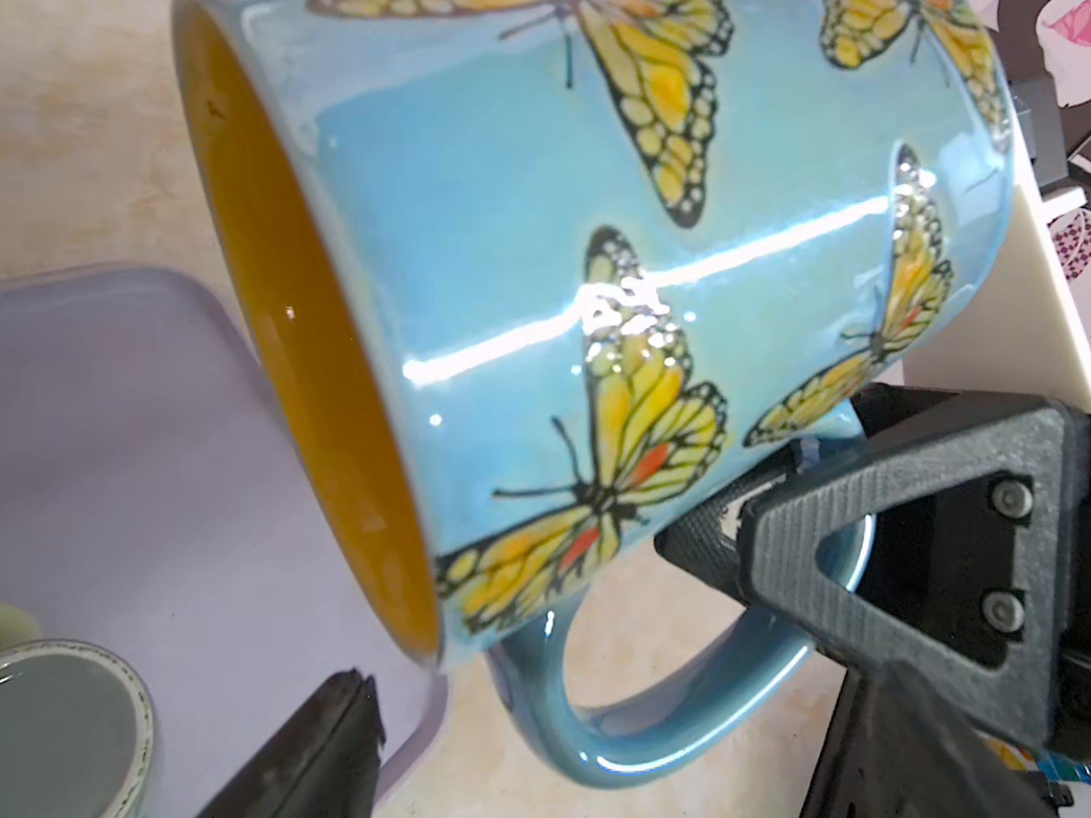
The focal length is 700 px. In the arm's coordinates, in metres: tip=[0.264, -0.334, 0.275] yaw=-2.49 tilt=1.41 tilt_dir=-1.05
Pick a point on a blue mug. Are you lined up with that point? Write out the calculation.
Blue mug: pixel (634, 256)
Going straight down, the gripper lands at: (539, 755)
Offset right in the picture ≈ -0.032 m, ignoring height (the point only appears right of the landing spot because of the viewpoint)
Offset up in the picture ≈ 0.023 m
Picture right, in the arm's axes = (cos(yaw), sin(yaw)) = (cos(-2.49), sin(-2.49)) = (-0.795, -0.606)
Picture up, in the arm's axes = (-sin(yaw), cos(yaw)) = (0.606, -0.795)
Move = offset right · picture right + offset up · picture up = -0.032 · (-0.795, -0.606) + 0.023 · (0.606, -0.795) = (0.039, 0.001) m
Goal = tip + move = (0.264, -0.334) + (0.039, 0.001) = (0.303, -0.333) m
Distance to move = √(0.039² + 0.001²) = 0.039 m
Lined up (within 0.02 m)? 0.039 ≥ 0.02, so no
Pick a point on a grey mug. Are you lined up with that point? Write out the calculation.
Grey mug: pixel (14, 755)
Going straight down, the gripper lands at: (539, 755)
Offset right in the picture ≈ -0.062 m
Offset up in the picture ≈ 0.027 m
Picture right, in the arm's axes = (cos(yaw), sin(yaw)) = (cos(-2.49), sin(-2.49)) = (-0.795, -0.606)
Picture up, in the arm's axes = (-sin(yaw), cos(yaw)) = (0.606, -0.795)
Move = offset right · picture right + offset up · picture up = -0.062 · (-0.795, -0.606) + 0.027 · (0.606, -0.795) = (0.066, 0.016) m
Goal = tip + move = (0.264, -0.334) + (0.066, 0.016) = (0.330, -0.318) m
Distance to move = √(0.066² + 0.016²) = 0.068 m
Lined up (within 0.02 m)? 0.068 ≥ 0.02, so no
